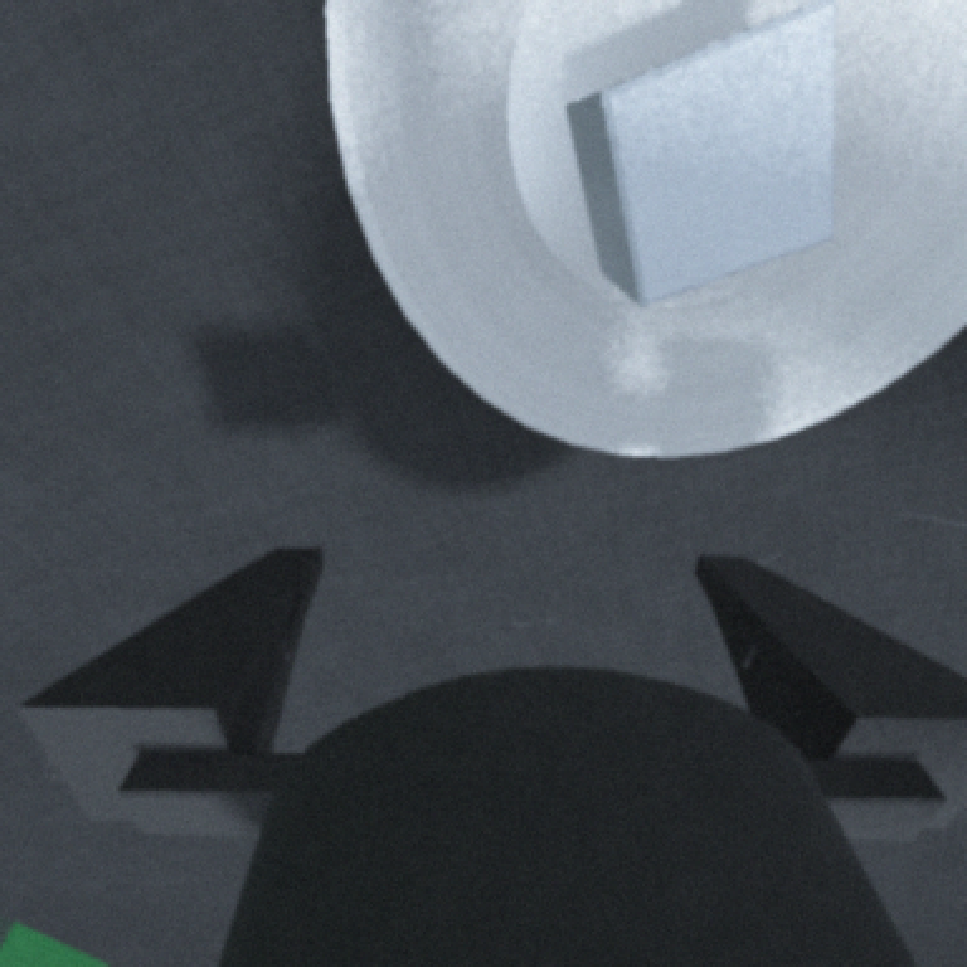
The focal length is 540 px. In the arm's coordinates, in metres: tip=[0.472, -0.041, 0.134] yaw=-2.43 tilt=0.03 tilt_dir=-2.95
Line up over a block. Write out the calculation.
Block: at (713, 157)
Going straight down, the gripper lands at: (495, 443)
Error right in the picture ≈ 0.030 m
Error up in the picture ≈ 0.073 m
Picture right, in the arm's axes = (cos(yaw), sin(yaw)) = (cos(-2.43), sin(-2.43)) = (-0.757, -0.653)
Picture up, in the arm's axes = (-sin(yaw), cos(yaw)) = (0.653, -0.757)
Move = error right * picture right + error up * picture up = 0.030 * (-0.757, -0.653) + 0.073 * (0.653, -0.757) = (0.025, -0.075) m
New position = tip + move = (0.472, -0.041) + (0.025, -0.075) = (0.497, -0.116) m
Length of the move = sqrt(0.025^2 + (-0.075)^2) = 0.079 m
Lined up already (within 0.02 m)? 0.079 >= 0.02, so no
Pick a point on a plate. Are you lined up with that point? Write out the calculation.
Plate: at (769, 343)
Going straight down, the gripper lands at: (495, 443)
Error right in the picture ≈ 0.066 m
Error up in the picture ≈ 0.034 m
Picture right, in the arm's axes = (cos(yaw), sin(yaw)) = (cos(-2.43), sin(-2.43)) = (-0.757, -0.653)
Picture up, in the arm's axes = (-sin(yaw), cos(yaw)) = (0.653, -0.757)
Move = error right * picture right + error up * picture up = 0.066 * (-0.757, -0.653) + 0.034 * (0.653, -0.757) = (-0.028, -0.069) m
New position = tip + move = (0.472, -0.041) + (-0.028, -0.069) = (0.444, -0.110) m
Length of the move = sqrt((-0.028)^2 + (-0.069)^2) = 0.074 m
Lined up (within 0.02 m)? 0.074 >= 0.02, so no
